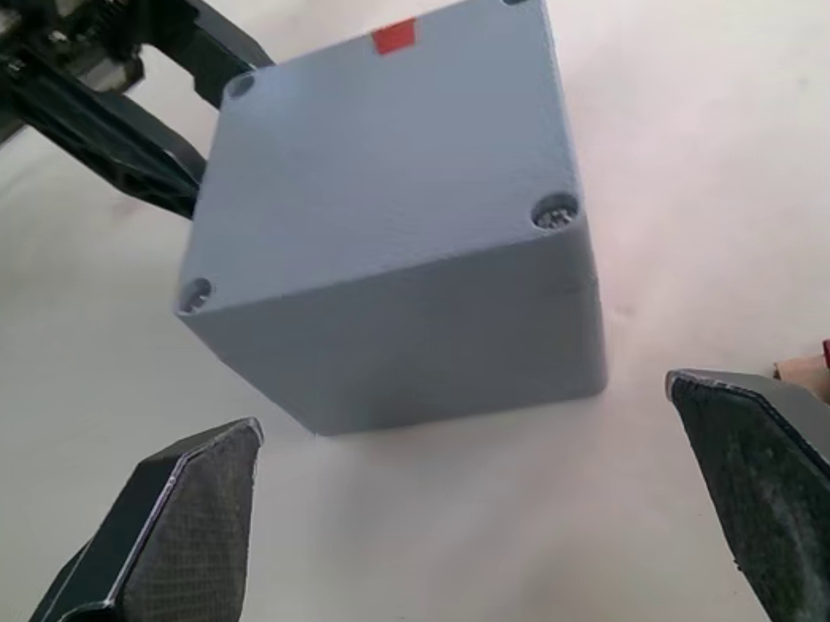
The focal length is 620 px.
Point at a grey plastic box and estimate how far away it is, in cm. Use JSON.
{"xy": [391, 273], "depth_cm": 10.3}
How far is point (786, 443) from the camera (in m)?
0.072
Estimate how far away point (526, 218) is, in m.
0.098
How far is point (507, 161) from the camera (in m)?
0.106
